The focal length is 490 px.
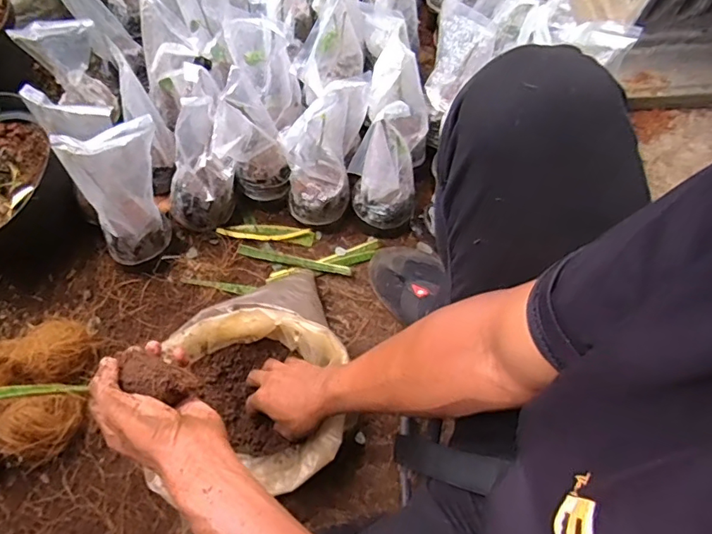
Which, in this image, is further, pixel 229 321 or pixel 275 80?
pixel 275 80

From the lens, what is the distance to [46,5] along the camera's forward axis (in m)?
0.91

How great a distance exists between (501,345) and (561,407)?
0.06 m

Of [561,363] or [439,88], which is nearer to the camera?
[561,363]

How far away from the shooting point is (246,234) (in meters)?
0.76

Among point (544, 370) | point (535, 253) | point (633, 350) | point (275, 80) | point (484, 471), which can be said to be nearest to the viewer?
point (633, 350)

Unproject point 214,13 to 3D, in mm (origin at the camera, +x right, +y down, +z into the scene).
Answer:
(-208, -372, 681)

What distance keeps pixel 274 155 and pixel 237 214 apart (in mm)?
136

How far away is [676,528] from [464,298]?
206 mm

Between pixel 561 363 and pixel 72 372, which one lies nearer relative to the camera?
pixel 561 363

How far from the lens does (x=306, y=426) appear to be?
0.53 meters

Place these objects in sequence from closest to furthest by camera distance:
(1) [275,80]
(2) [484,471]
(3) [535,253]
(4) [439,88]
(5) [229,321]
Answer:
(3) [535,253], (2) [484,471], (5) [229,321], (1) [275,80], (4) [439,88]

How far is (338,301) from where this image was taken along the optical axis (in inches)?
29.47

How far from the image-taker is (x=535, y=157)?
338mm

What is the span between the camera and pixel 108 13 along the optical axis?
0.75 meters

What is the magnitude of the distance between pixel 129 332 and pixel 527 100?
608mm

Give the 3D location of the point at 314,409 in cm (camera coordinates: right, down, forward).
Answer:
(-4.5, 14.5, 51.4)

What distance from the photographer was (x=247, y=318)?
609 mm

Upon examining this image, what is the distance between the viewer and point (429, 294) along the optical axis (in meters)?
0.69

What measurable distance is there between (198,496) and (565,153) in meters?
0.34

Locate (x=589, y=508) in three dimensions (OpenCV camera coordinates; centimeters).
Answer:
(11.0, 11.5, 26.0)

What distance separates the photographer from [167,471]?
13.88 inches

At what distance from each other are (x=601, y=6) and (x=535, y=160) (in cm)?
75.0
